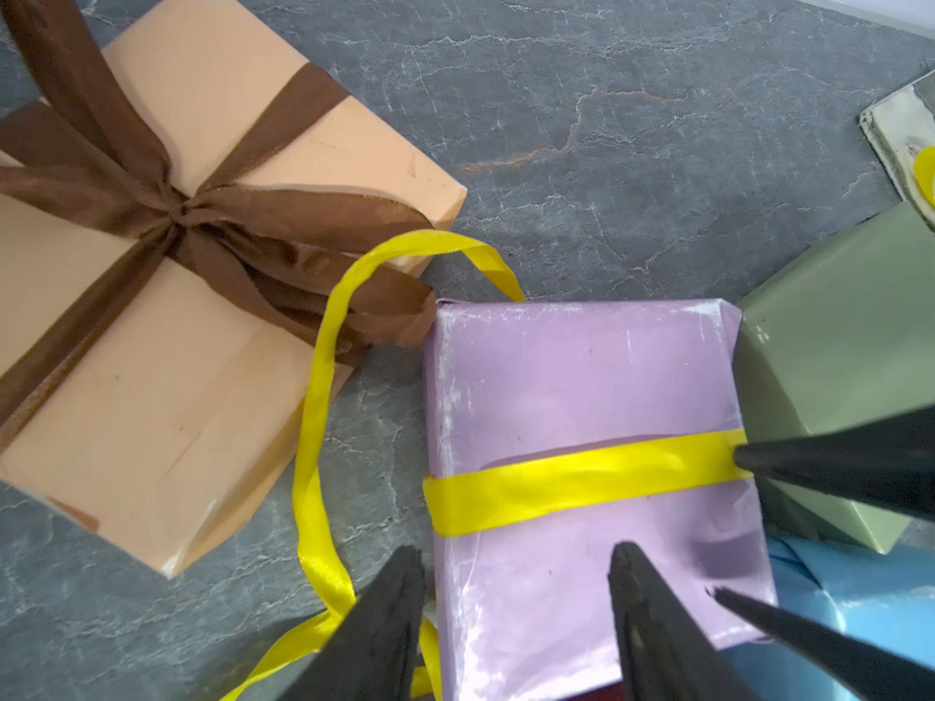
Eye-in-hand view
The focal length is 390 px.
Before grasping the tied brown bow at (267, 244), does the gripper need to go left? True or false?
true

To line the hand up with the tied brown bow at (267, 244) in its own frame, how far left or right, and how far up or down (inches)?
It's 3.4 in to the left and 2.1 in up in the gripper's frame.

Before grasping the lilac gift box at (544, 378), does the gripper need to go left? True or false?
false

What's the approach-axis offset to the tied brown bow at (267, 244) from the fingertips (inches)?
The tied brown bow at (267, 244): 3.2 in.

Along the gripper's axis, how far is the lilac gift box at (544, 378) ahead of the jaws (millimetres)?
66 mm from the fingertips.

